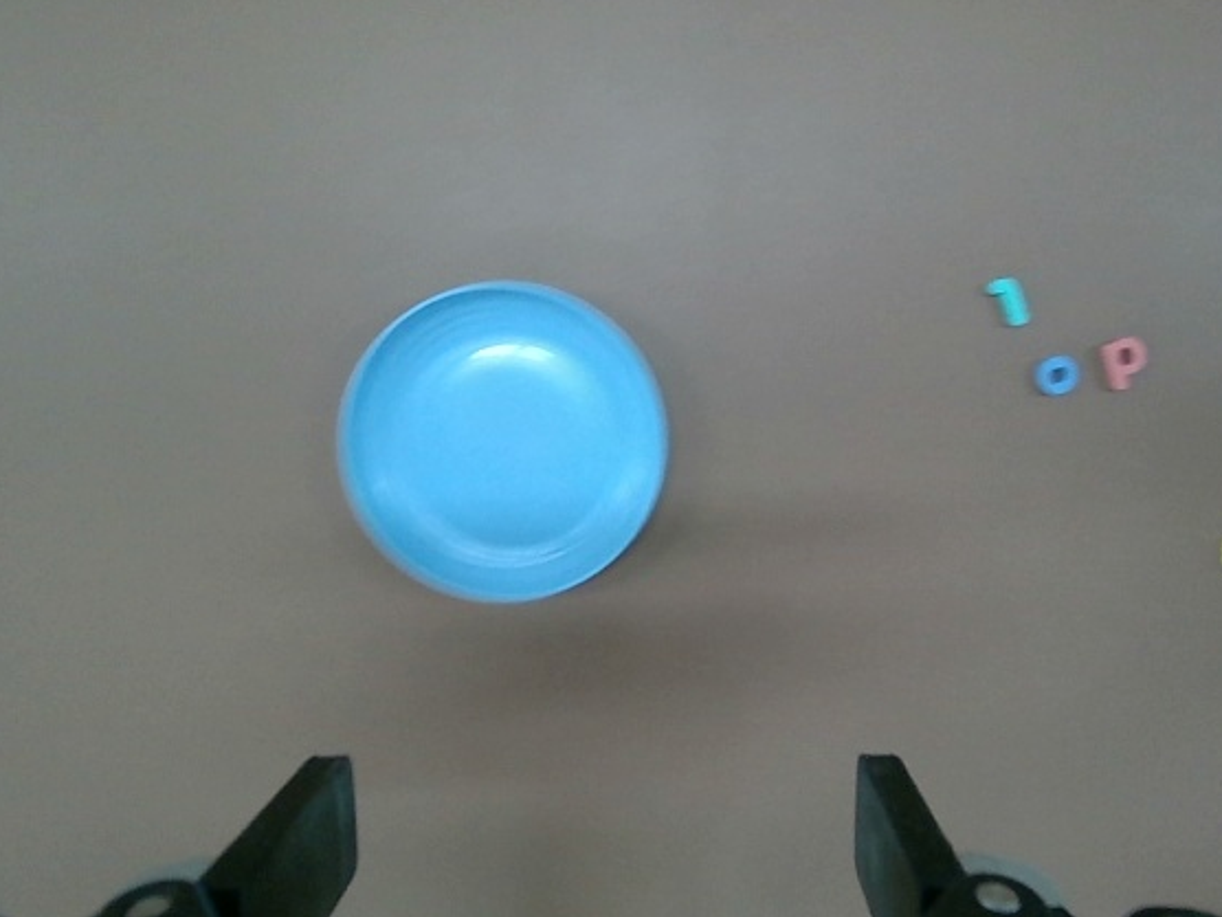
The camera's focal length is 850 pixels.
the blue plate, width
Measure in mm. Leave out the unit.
200
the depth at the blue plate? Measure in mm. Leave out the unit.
540
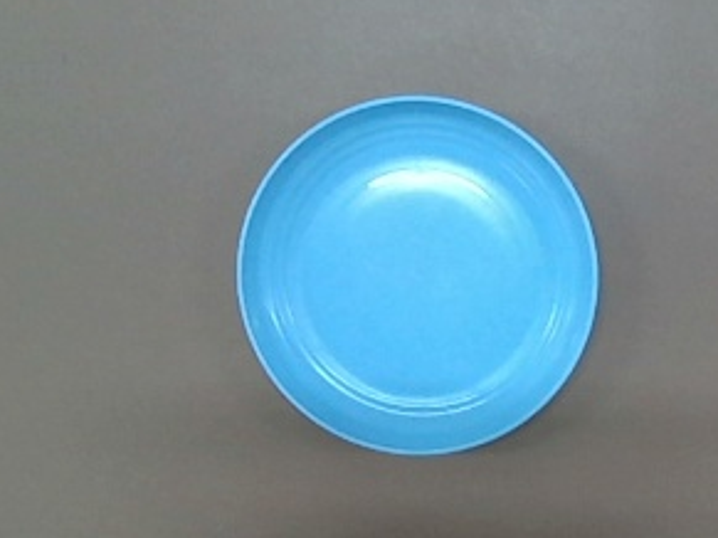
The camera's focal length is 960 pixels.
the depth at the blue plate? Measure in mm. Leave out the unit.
540
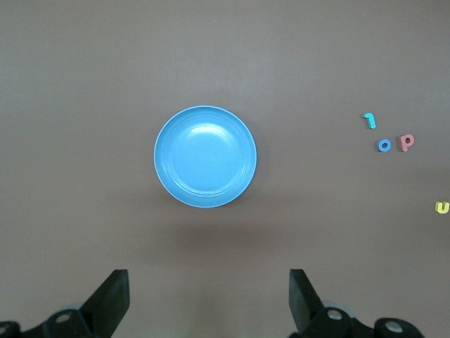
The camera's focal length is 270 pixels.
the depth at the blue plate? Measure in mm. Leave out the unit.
540
